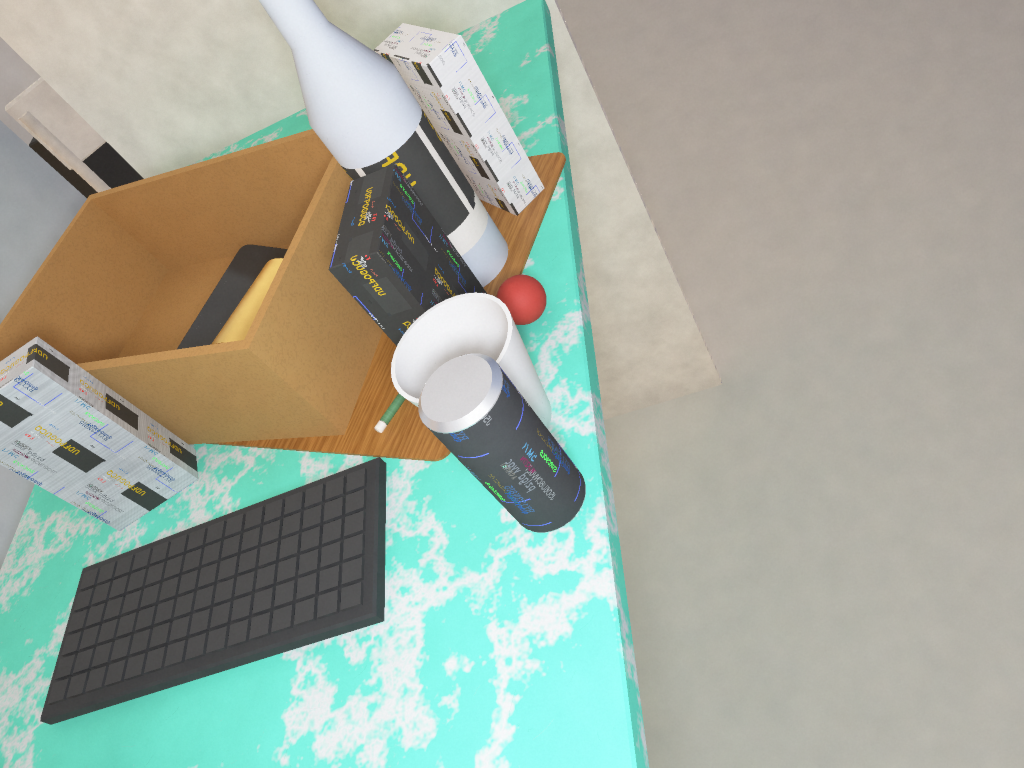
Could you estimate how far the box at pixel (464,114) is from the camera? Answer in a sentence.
The camera is separated from the box at pixel (464,114) by 25.9 inches.
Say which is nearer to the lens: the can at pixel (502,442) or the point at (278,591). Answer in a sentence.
In the depth comparison of the can at pixel (502,442) and the point at (278,591), the closer one is the can at pixel (502,442).
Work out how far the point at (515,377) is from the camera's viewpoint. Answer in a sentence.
The scene depth at the point at (515,377) is 20.6 inches.
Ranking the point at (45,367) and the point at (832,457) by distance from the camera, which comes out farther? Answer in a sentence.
Between the point at (832,457) and the point at (45,367), the one that lies farther from the camera is the point at (832,457).
